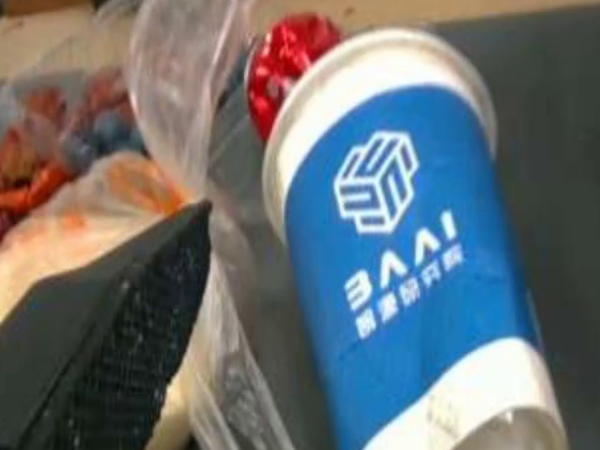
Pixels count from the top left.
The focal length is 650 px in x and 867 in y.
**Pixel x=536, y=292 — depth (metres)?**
~0.248 meters.

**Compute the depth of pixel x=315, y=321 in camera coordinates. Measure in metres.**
~0.205 meters.

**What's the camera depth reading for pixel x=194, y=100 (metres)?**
~0.244 meters.

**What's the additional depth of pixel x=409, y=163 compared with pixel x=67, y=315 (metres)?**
~0.102 meters.

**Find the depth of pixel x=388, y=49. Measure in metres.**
~0.224 meters.

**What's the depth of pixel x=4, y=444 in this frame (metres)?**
~0.077 meters.

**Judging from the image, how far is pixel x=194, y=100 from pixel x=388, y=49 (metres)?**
~0.072 meters.

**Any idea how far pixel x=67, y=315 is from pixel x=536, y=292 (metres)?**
~0.199 meters.

